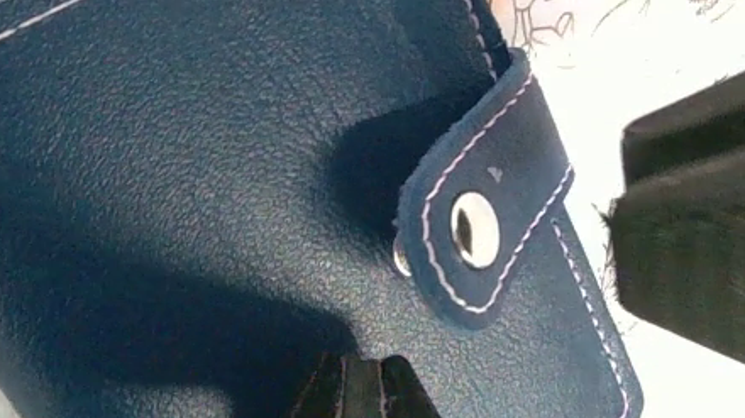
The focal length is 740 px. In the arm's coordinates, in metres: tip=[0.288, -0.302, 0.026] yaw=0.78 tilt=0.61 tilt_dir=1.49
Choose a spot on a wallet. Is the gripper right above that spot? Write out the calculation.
Wallet: at (210, 170)
Where the gripper would land: (305, 350)
Offset right in the image ≈ -0.019 m
Offset up in the image ≈ 0.030 m
Image right, in the arm's axes = (cos(yaw), sin(yaw)) = (cos(0.78), sin(0.78)) = (0.711, 0.703)
Image up, in the arm's axes = (-sin(yaw), cos(yaw)) = (-0.703, 0.711)
Move = offset right · image right + offset up · image up = -0.019 · (0.711, 0.703) + 0.030 · (-0.703, 0.711) = (-0.035, 0.008) m
Goal = tip + move = (0.288, -0.302) + (-0.035, 0.008) = (0.253, -0.294) m
Length of the move = √((-0.035)² + 0.008²) = 0.036 m
Lined up (within 0.02 m)? 0.036 ≥ 0.02, so no
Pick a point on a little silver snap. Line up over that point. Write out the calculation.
Little silver snap: at (474, 215)
Where the gripper would land: (305, 350)
Offset right in the image ≈ 0.014 m
Offset up in the image ≈ 0.023 m
Image right, in the arm's axes = (cos(yaw), sin(yaw)) = (cos(0.78), sin(0.78)) = (0.711, 0.703)
Image up, in the arm's axes = (-sin(yaw), cos(yaw)) = (-0.703, 0.711)
Move = offset right · image right + offset up · image up = 0.014 · (0.711, 0.703) + 0.023 · (-0.703, 0.711) = (-0.006, 0.026) m
Goal = tip + move = (0.288, -0.302) + (-0.006, 0.026) = (0.282, -0.276) m
Length of the move = √((-0.006)² + 0.026²) = 0.027 m
Lined up before the move (within 0.02 m)? 0.027 ≥ 0.02, so no
